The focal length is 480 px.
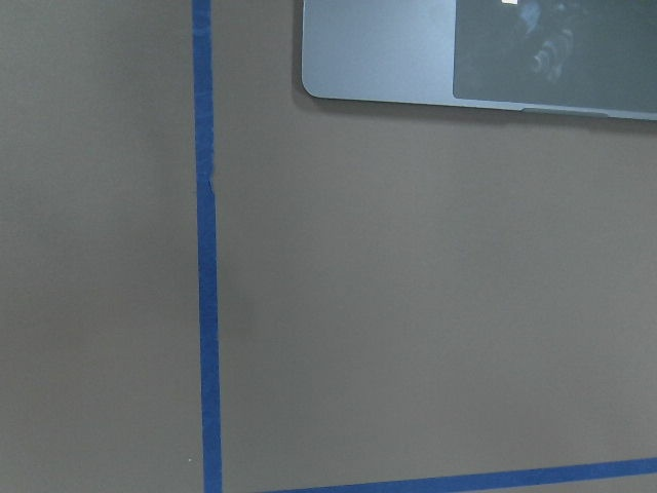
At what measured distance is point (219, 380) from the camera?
0.860 ft

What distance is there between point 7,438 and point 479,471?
0.26m

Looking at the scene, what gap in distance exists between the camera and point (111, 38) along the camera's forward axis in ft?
0.82

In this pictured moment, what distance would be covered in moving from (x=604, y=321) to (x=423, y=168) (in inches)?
5.65

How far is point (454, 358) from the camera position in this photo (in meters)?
0.28

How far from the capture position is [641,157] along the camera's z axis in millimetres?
286

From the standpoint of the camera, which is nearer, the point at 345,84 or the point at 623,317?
the point at 345,84

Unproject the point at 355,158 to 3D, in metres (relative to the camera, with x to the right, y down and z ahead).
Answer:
(0.015, -0.050, 0.266)

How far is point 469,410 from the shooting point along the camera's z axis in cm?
27.8

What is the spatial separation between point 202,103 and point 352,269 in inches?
4.78

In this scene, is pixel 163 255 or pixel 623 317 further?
pixel 623 317

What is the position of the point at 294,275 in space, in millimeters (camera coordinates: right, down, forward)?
(-19, 15, 264)

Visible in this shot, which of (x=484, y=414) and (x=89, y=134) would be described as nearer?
(x=89, y=134)

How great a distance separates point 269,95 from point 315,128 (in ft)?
0.10

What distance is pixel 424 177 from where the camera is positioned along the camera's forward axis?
0.27 metres

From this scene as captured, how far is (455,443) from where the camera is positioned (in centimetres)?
27.8

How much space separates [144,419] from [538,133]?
274mm

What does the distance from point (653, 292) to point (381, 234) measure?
17.2cm

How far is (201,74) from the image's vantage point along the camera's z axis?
25.5 centimetres

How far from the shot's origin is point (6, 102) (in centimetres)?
24.5

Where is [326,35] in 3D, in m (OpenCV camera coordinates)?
(-0.001, -0.116, 0.260)
